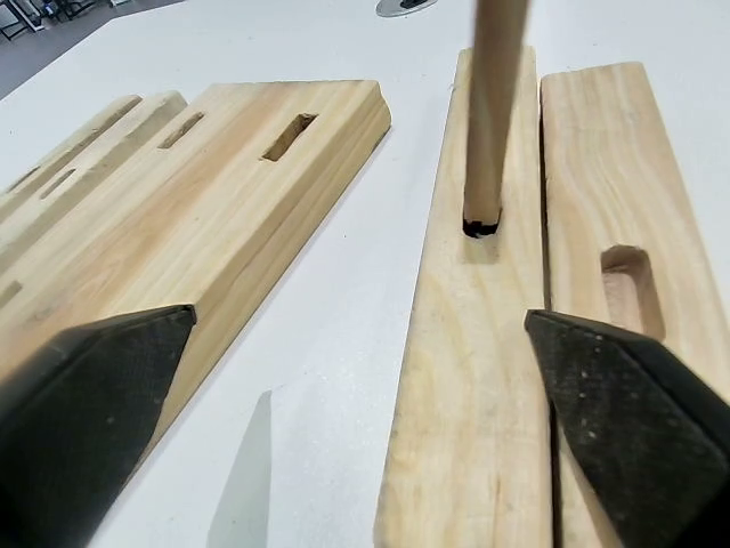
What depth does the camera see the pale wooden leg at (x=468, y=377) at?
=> From the viewpoint of this photo, the pale wooden leg at (x=468, y=377) is 9.1 cm away.
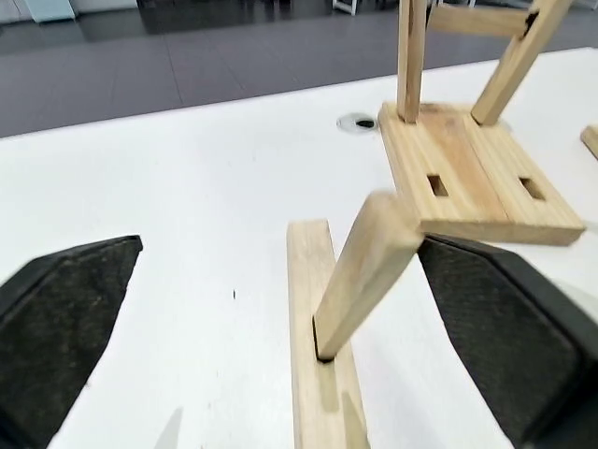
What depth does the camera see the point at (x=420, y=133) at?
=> From the viewpoint of this photo, the point at (x=420, y=133) is 37.5 cm away.
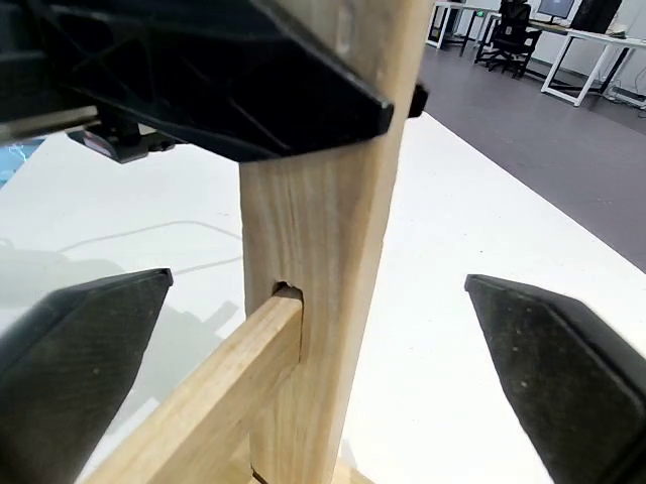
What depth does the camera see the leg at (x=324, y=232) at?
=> From the viewpoint of this photo, the leg at (x=324, y=232) is 7.2 cm away.
